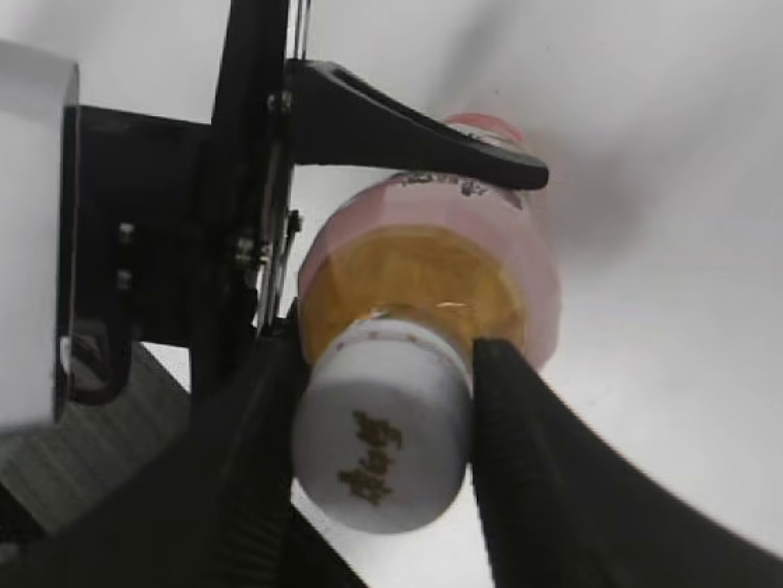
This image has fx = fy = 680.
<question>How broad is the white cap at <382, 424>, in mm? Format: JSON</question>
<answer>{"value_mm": 26}</answer>
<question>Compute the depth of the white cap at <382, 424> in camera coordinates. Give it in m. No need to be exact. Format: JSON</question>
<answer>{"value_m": 0.10}</answer>
